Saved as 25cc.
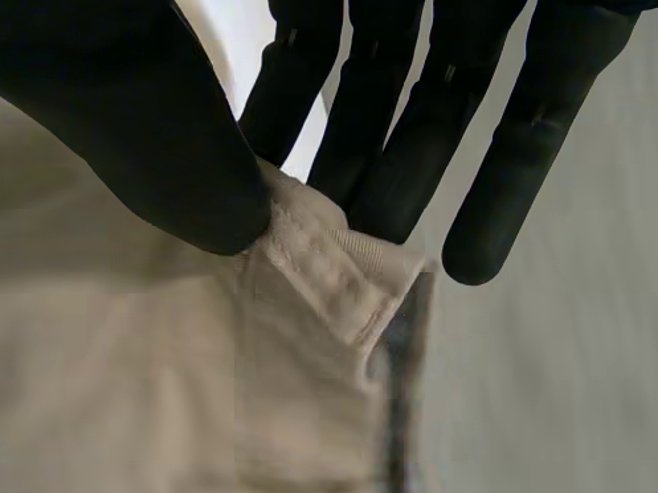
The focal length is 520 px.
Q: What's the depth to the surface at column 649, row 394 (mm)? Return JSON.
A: {"answer_mm": 549}
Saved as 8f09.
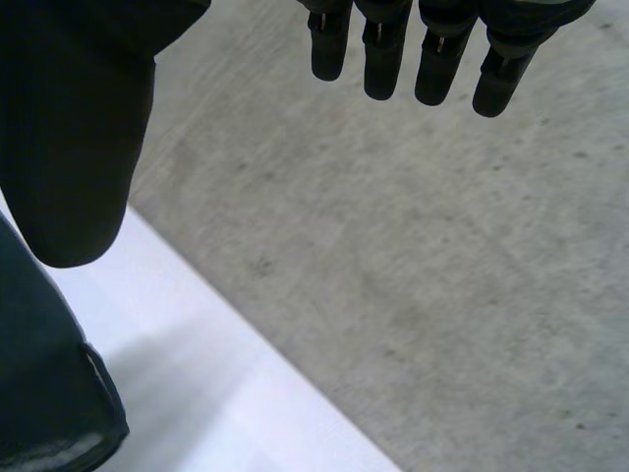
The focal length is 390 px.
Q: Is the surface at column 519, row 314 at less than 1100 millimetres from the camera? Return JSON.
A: {"answer": true}
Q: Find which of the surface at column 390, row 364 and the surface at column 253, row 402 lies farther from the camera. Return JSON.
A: {"answer": "surface at column 390, row 364"}
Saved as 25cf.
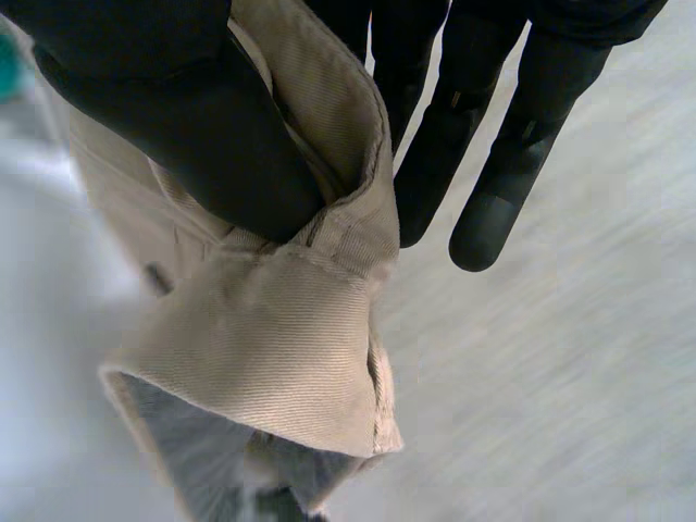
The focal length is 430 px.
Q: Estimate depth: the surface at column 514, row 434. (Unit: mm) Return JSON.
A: {"answer_mm": 478}
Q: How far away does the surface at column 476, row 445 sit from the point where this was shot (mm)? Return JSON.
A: {"answer_mm": 486}
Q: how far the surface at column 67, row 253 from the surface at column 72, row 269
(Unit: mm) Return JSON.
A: {"answer_mm": 21}
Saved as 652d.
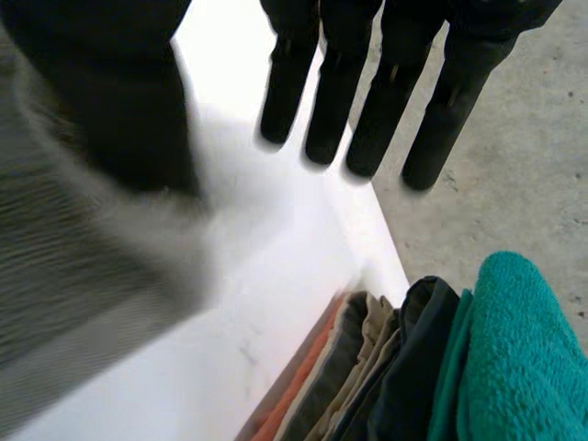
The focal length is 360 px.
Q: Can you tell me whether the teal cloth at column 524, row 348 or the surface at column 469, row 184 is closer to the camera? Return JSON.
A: {"answer": "teal cloth at column 524, row 348"}
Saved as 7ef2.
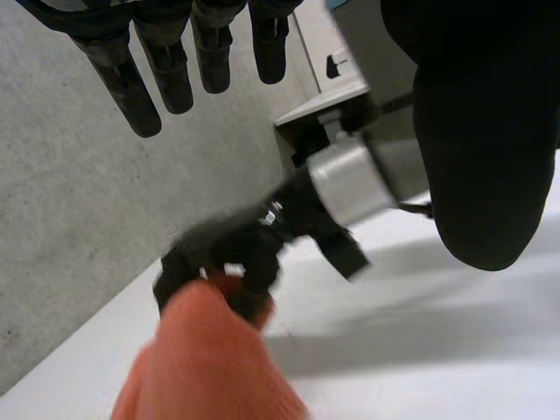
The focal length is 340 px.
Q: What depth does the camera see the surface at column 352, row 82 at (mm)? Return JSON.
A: {"answer_mm": 1939}
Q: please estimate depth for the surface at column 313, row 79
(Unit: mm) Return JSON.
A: {"answer_mm": 2574}
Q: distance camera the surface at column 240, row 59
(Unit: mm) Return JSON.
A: {"answer_mm": 1580}
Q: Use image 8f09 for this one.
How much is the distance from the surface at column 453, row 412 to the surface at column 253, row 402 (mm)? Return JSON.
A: {"answer_mm": 276}
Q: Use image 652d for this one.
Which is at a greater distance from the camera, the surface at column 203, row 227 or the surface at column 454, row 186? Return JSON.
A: {"answer": "surface at column 454, row 186"}
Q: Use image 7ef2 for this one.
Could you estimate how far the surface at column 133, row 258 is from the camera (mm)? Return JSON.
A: {"answer_mm": 839}
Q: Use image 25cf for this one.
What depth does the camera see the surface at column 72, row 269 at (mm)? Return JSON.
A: {"answer_mm": 451}
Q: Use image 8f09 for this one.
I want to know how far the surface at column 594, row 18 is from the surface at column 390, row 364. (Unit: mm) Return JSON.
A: {"answer_mm": 481}
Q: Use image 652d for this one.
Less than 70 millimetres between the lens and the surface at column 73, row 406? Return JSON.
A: {"answer": false}
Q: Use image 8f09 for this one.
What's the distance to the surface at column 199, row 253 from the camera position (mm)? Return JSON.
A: {"answer_mm": 539}
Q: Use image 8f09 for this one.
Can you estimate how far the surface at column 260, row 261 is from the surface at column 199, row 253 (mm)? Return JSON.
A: {"answer_mm": 89}
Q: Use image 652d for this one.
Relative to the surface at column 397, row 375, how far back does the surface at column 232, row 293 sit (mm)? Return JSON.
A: {"answer_mm": 44}
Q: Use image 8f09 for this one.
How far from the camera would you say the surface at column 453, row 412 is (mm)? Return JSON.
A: {"answer_mm": 506}
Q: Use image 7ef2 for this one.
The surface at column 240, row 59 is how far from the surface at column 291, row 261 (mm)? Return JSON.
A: {"answer_mm": 1290}
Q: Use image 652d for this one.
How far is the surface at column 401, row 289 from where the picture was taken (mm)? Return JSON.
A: {"answer_mm": 533}
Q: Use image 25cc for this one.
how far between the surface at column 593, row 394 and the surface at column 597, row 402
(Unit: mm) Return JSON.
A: {"answer_mm": 9}
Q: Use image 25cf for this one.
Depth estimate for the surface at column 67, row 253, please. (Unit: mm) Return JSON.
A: {"answer_mm": 460}
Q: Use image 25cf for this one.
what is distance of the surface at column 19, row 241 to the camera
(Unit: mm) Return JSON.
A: {"answer_mm": 412}
